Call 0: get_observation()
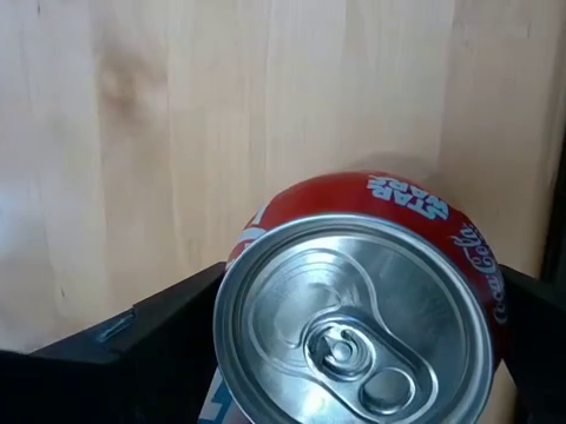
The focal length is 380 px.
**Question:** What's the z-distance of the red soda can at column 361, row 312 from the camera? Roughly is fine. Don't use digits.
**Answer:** eight centimetres

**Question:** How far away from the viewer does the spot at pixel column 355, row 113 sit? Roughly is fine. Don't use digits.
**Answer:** nineteen centimetres

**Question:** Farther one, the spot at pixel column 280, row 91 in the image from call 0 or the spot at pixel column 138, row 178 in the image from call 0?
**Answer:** the spot at pixel column 138, row 178 in the image from call 0

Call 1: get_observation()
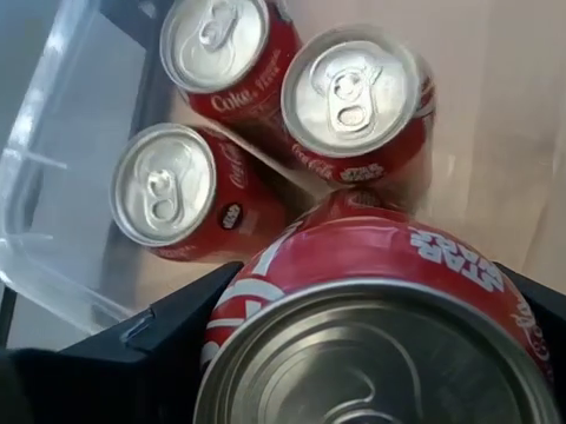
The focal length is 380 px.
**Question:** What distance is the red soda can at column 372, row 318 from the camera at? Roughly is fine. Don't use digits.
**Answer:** seven centimetres

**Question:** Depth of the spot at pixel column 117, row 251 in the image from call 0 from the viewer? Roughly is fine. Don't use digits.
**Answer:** twenty-five centimetres

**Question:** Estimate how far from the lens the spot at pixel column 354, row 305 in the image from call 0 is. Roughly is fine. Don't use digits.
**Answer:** eight centimetres

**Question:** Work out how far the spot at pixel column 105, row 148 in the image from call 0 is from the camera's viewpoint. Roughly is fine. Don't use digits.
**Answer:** twenty-three centimetres

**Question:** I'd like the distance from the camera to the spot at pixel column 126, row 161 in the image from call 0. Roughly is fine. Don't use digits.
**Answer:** twenty-three centimetres

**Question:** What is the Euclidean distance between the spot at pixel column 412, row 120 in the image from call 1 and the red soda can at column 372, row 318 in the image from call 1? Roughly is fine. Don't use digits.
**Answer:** nine centimetres

